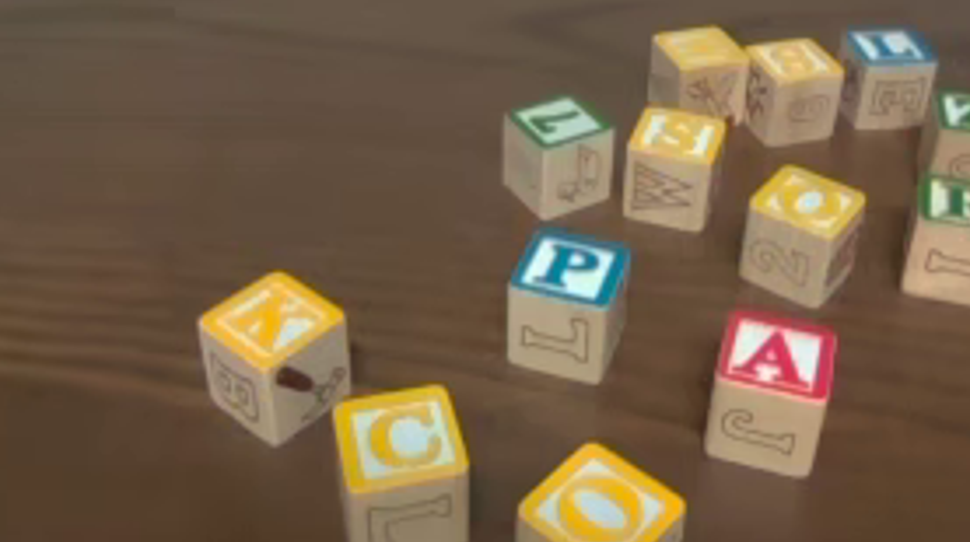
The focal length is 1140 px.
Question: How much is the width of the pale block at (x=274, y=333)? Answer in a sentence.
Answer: The pale block at (x=274, y=333) has a width of 44 millimeters.

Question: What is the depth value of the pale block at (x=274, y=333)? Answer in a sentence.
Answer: From the viewpoint of this photo, the pale block at (x=274, y=333) is 311 millimeters away.

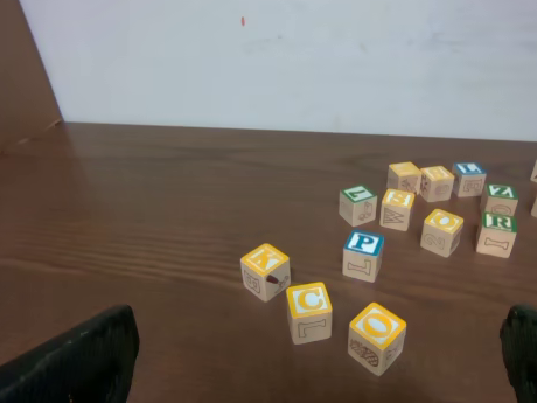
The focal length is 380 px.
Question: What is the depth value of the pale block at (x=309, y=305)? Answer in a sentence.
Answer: From the viewpoint of this photo, the pale block at (x=309, y=305) is 274 millimeters away.

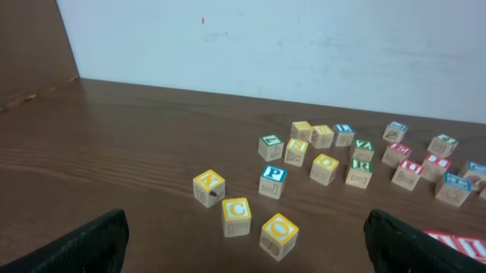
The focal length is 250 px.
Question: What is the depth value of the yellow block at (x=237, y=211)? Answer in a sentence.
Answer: From the viewpoint of this photo, the yellow block at (x=237, y=211) is 276 millimeters away.

